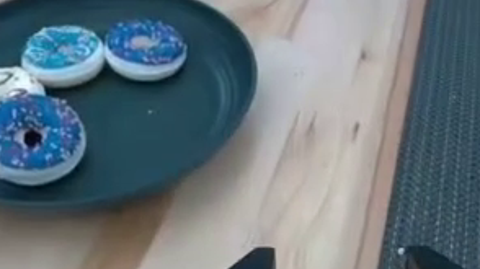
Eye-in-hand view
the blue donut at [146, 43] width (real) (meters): 0.047
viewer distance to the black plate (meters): 0.301
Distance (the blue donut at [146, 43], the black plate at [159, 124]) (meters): 0.060
